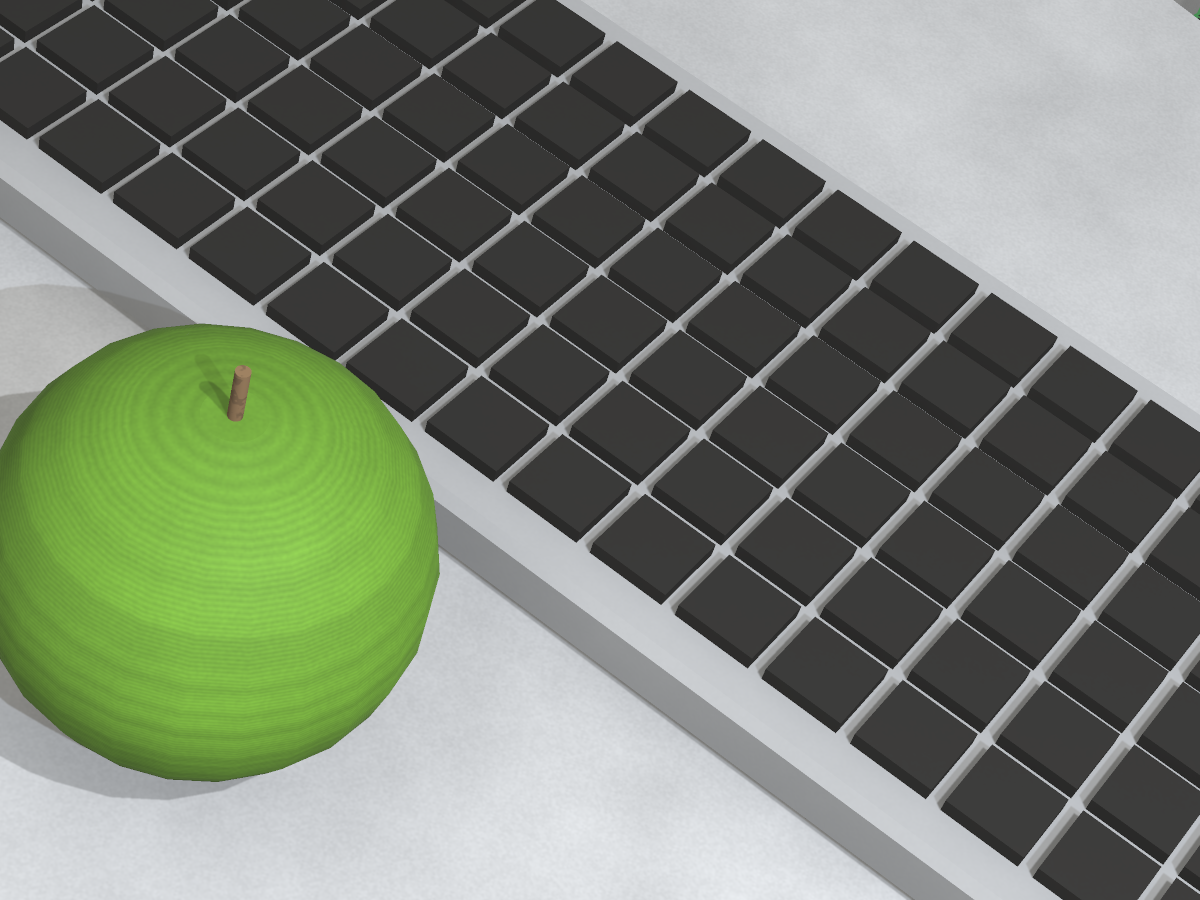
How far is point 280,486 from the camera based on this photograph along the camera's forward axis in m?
0.413

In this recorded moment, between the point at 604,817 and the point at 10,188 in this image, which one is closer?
the point at 604,817

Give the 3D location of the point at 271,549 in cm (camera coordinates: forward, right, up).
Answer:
(41.0, -4.9, -1.5)

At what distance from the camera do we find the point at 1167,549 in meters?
0.514

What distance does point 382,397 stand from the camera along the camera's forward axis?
0.498 metres

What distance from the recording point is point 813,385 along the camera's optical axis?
0.521 meters

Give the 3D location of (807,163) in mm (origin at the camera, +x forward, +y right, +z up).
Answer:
(566, 43, 59)

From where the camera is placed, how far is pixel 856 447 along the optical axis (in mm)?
516

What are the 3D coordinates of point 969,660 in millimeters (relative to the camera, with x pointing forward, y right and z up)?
(486, 65, -37)

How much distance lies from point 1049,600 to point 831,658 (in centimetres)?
4.7

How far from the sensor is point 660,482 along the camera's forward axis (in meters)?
0.497

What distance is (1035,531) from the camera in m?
0.509

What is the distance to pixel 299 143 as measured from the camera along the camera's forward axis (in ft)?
1.754

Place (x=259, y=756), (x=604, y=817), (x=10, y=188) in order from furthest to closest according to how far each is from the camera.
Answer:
(x=10, y=188)
(x=604, y=817)
(x=259, y=756)

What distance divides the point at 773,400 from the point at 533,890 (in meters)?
0.111

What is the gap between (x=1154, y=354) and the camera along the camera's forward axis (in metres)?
0.573

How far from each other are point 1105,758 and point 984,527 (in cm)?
5.0

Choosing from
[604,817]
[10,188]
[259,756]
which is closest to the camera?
[259,756]

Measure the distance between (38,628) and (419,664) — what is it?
84mm

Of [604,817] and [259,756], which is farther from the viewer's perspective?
[604,817]

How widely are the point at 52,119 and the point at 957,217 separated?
0.191 m

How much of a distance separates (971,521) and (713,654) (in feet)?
0.202
